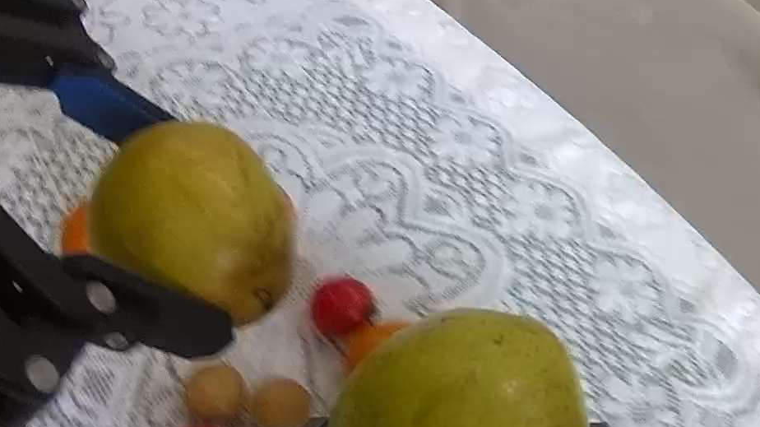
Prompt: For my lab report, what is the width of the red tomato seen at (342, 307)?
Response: 3.1cm

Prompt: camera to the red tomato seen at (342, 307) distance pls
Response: 29.2cm

